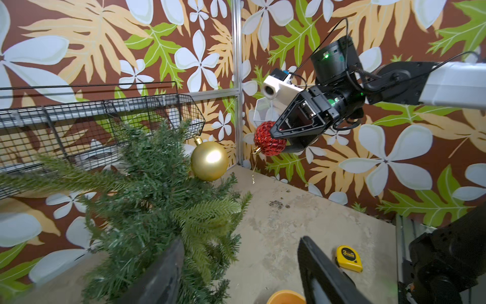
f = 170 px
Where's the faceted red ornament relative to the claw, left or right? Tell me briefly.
My answer: right.
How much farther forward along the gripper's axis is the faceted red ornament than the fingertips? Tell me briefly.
Close to 7 inches.
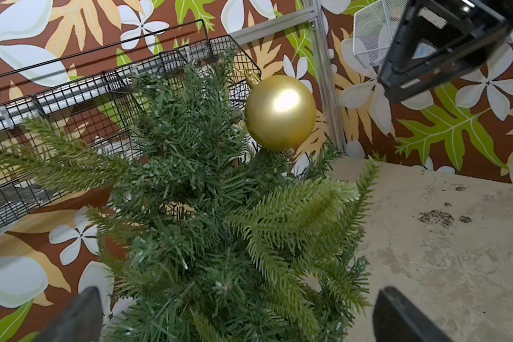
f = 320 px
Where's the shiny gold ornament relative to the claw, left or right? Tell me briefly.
My answer: right.
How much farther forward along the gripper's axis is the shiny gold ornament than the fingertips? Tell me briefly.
Close to 6 inches.
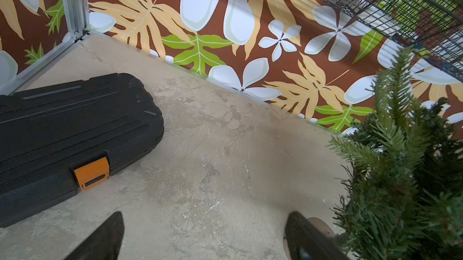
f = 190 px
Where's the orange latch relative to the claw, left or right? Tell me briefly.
My answer: left.
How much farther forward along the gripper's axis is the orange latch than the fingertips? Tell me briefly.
Close to 5 inches.
